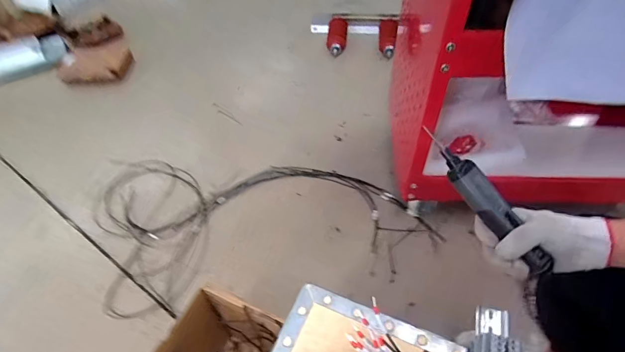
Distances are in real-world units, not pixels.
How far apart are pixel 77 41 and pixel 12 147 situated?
0.68 m

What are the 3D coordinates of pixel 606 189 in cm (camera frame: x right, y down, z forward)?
(70.3, 3.3, 89.7)

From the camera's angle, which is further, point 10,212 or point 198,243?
point 10,212

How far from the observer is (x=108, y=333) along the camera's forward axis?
85.6 cm

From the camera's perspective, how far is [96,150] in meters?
1.25

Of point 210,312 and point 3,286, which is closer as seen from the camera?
point 210,312

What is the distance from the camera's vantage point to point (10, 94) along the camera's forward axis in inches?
59.07

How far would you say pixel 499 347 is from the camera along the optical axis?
1.282 feet

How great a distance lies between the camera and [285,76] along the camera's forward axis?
5.037 ft

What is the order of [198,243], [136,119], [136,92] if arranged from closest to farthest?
[198,243] < [136,119] < [136,92]

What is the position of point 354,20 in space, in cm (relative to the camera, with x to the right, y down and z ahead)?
(19.8, -73.9, 178.8)

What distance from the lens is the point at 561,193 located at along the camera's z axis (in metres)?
0.90

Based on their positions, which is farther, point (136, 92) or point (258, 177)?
point (136, 92)

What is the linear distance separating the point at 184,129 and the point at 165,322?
743 mm

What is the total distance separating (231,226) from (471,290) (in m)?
0.63

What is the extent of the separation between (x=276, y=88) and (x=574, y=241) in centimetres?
130.0

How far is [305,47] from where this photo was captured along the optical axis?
5.254ft

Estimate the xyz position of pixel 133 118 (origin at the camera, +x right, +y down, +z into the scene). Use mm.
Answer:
(-699, -223, 1465)

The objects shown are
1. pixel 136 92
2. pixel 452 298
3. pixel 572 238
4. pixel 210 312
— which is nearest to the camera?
pixel 572 238

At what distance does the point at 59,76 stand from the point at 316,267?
1364 mm

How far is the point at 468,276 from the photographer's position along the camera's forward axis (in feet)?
2.88

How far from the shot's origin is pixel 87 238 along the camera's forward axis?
3.406 ft

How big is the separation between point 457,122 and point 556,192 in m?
0.28
